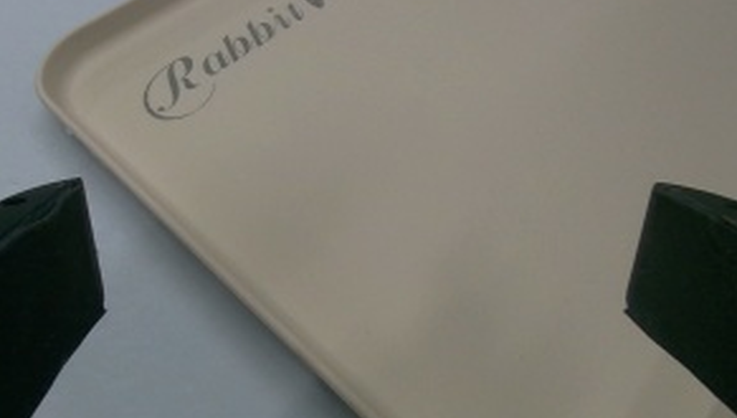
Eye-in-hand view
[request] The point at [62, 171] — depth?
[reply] Roughly 19.8 cm from the viewpoint.
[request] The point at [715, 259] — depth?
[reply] Roughly 8.1 cm from the viewpoint.
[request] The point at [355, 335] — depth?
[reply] Roughly 16.0 cm from the viewpoint.
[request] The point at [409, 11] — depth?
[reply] Roughly 24.9 cm from the viewpoint.
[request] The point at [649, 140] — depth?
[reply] Roughly 20.4 cm from the viewpoint.
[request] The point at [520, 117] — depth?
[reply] Roughly 21.1 cm from the viewpoint.
